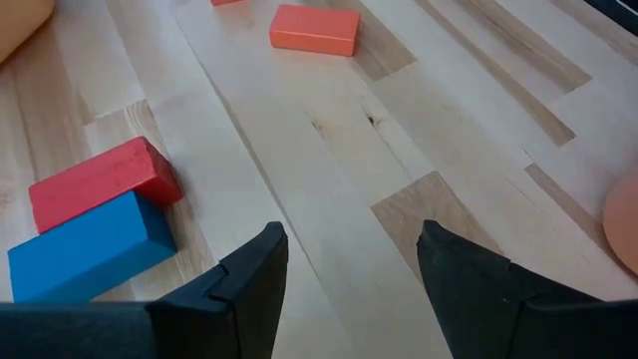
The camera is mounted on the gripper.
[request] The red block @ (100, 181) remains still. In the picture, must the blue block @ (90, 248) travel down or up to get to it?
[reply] up
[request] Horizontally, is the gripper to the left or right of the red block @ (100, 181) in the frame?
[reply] right
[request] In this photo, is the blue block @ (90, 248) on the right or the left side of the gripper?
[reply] left
